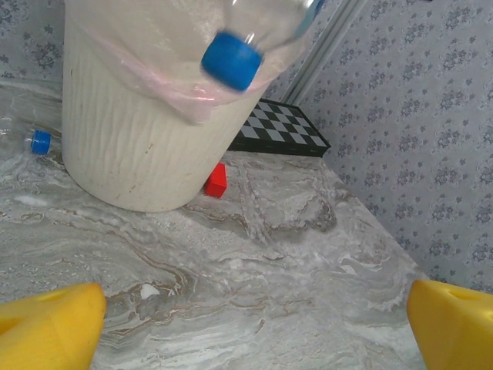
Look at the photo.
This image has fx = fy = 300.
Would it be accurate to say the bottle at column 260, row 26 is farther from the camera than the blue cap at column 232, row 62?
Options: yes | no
yes
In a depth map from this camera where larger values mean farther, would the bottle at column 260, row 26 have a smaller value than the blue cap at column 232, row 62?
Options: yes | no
no
